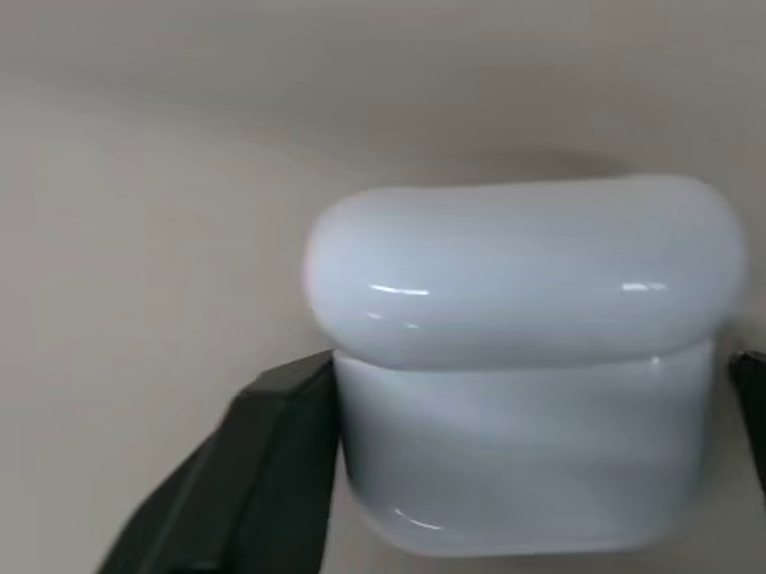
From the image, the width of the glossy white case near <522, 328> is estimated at 5 cm.
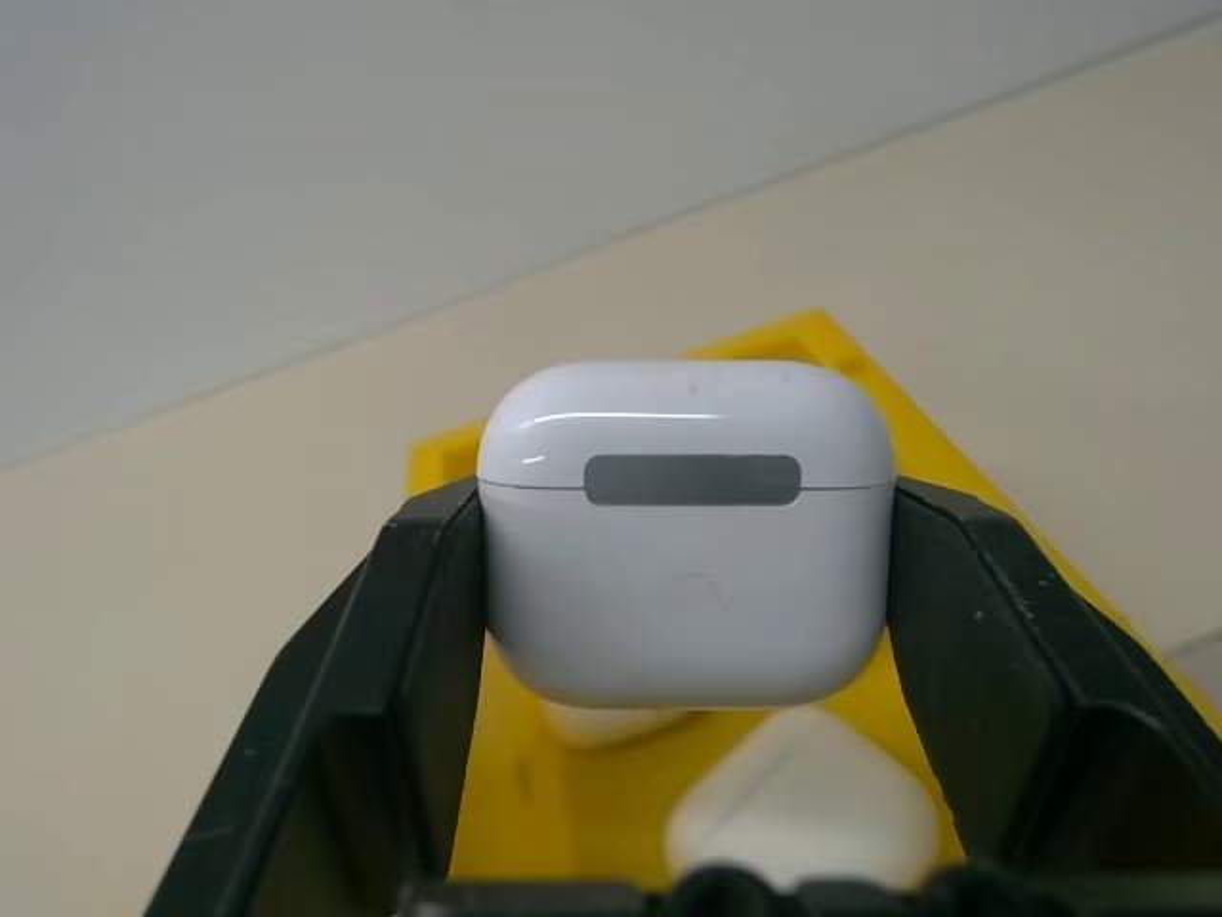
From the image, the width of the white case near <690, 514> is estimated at 5 cm.
